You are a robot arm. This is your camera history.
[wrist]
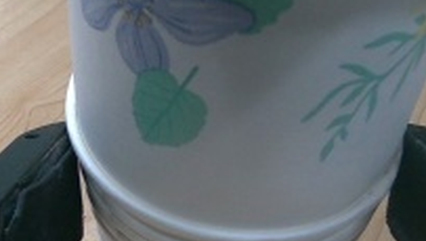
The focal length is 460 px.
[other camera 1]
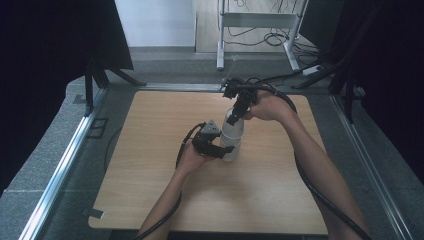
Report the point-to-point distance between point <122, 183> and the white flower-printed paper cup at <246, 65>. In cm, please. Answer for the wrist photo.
3.4 centimetres

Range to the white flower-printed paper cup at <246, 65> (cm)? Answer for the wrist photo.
5.1 centimetres

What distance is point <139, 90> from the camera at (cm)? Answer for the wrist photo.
6.0 centimetres

